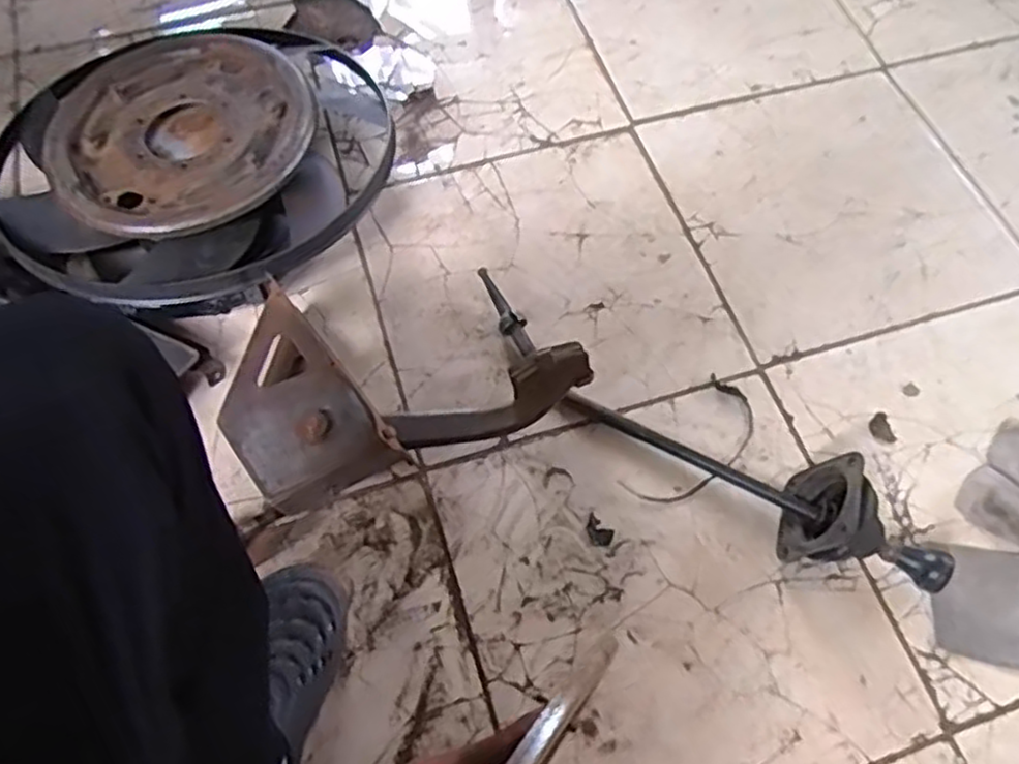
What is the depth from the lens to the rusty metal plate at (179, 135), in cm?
86.1
